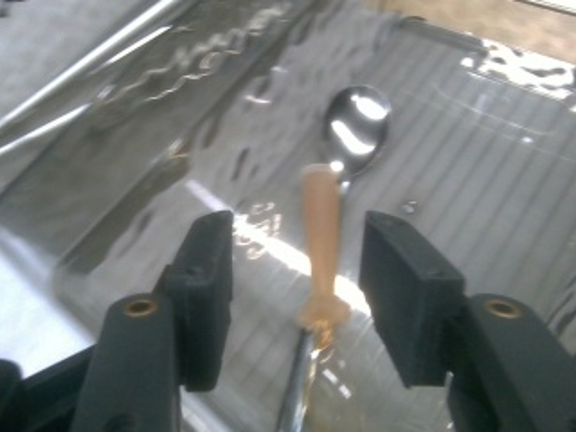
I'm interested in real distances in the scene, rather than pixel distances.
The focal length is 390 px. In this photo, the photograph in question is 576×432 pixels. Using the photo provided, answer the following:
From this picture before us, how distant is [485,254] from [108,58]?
28.7 centimetres

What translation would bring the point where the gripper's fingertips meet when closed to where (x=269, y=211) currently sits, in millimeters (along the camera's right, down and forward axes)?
(-12, -9, 103)

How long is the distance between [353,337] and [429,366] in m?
0.109

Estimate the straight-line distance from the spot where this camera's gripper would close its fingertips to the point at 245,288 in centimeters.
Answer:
9.3

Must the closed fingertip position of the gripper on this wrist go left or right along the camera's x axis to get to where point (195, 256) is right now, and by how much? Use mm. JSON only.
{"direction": "left", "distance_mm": 21}

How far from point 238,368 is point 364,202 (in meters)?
0.105

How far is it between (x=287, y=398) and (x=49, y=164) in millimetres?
145

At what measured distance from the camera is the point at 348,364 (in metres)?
0.177

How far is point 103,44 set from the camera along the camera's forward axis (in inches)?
11.72

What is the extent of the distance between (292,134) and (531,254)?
134 millimetres

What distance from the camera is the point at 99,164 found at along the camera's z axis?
0.600 ft

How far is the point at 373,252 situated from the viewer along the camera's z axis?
0.095 metres

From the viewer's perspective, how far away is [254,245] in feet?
0.681

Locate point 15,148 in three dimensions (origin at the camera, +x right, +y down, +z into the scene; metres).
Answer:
(-0.190, -0.047, 0.259)

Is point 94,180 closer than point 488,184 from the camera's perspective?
Yes

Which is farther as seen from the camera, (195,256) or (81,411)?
(195,256)

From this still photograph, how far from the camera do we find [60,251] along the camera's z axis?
191mm

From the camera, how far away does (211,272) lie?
0.251 feet

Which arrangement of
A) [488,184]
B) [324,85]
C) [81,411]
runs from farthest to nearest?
[324,85] → [488,184] → [81,411]

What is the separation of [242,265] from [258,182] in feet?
0.156

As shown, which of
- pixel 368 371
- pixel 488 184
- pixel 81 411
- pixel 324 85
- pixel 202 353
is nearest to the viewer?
pixel 81 411

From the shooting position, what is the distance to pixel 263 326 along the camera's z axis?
0.619 ft

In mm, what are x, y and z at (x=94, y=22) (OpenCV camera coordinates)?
(-152, -152, 296)

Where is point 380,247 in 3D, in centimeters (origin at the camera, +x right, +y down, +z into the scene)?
(2.1, 0.7, 9.1)

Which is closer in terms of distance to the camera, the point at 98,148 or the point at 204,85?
the point at 98,148

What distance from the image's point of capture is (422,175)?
214 mm

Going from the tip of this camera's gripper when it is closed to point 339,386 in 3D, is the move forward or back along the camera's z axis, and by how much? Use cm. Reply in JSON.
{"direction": "forward", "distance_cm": 6.1}
